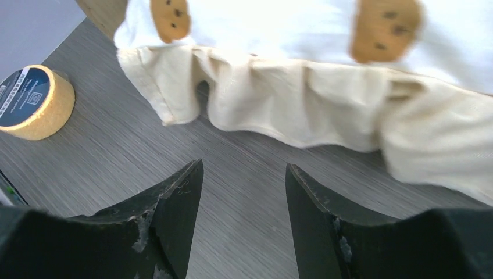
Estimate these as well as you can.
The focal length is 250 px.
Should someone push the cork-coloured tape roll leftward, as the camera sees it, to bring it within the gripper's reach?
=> no
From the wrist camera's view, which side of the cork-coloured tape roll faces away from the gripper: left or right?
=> left
